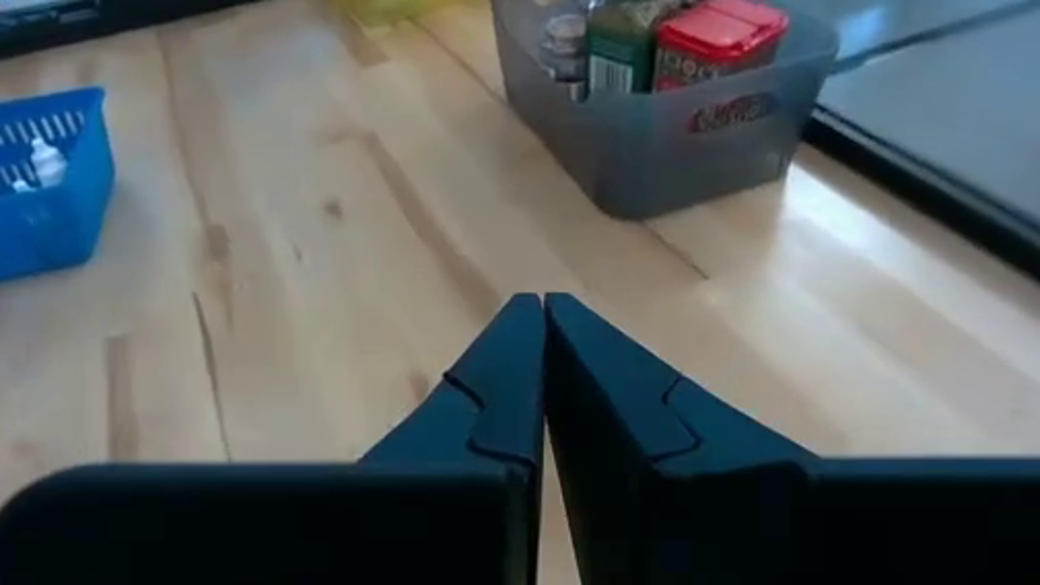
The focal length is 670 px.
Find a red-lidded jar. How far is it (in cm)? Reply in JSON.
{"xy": [721, 40], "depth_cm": 34.1}
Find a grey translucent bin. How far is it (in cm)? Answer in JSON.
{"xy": [674, 147], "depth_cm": 33.6}
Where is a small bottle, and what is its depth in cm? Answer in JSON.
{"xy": [48, 159], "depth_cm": 37.2}
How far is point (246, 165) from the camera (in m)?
0.44
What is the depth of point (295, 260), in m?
0.36
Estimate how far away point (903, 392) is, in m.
0.27
